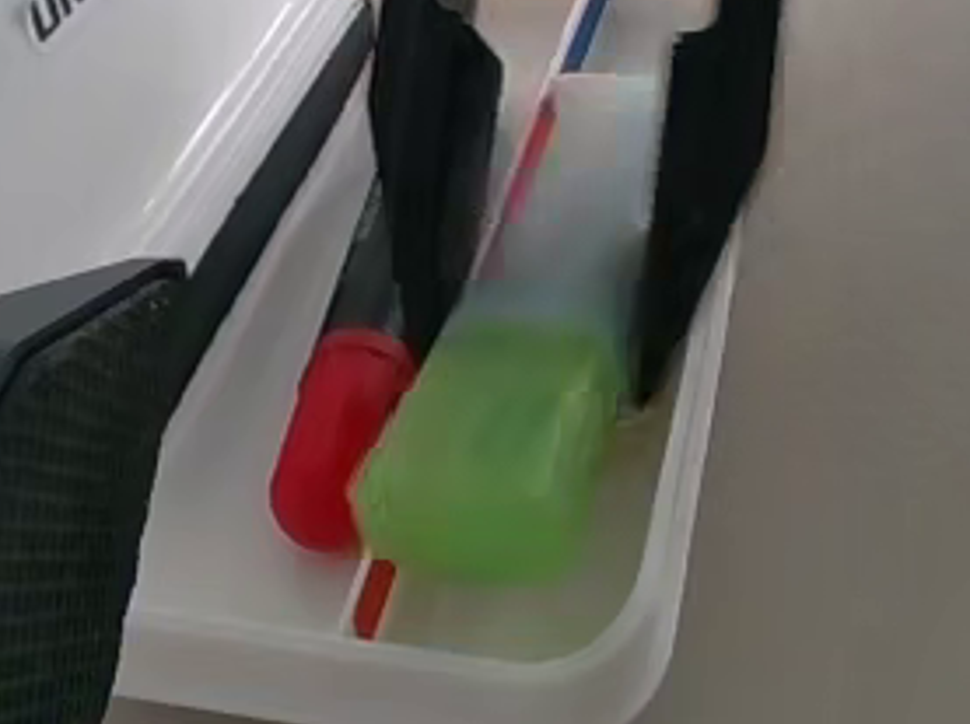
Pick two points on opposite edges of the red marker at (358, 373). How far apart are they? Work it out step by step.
True size: about 1.4 cm
Endpoints: (311, 357), (404, 389)
Size in pixels = sqrt((404 - 311)^2 + (389 - 357)^2) = 98 px
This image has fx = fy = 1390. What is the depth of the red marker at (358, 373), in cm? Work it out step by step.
Distance = focal length * true size / size in pixels = 1390 * 1.4 / 98 = 19.9 cm
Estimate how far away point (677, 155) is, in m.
0.193
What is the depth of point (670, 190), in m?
0.194
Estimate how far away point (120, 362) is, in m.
0.088
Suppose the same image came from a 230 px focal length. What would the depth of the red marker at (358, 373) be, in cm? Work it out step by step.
Distance = focal length * true size / size in pixels = 230 * 1.4 / 98 = 3.3 cm
